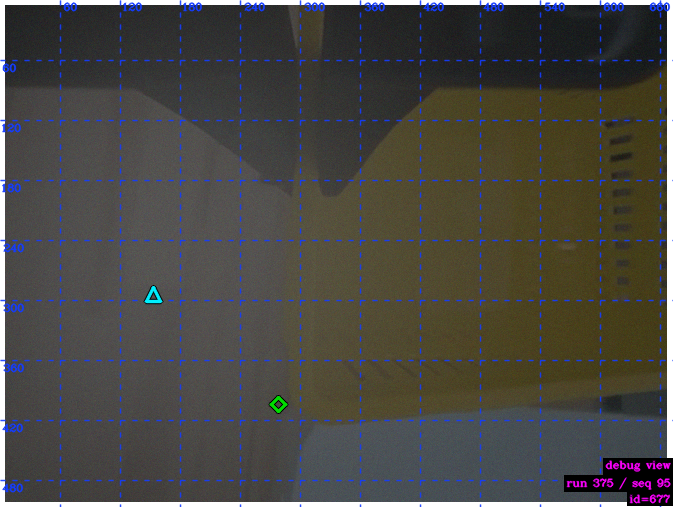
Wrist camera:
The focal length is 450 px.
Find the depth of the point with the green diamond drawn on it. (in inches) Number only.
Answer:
13.8
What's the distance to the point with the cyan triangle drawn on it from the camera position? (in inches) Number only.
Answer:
13.3
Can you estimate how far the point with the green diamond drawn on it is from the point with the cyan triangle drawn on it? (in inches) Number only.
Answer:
5.0
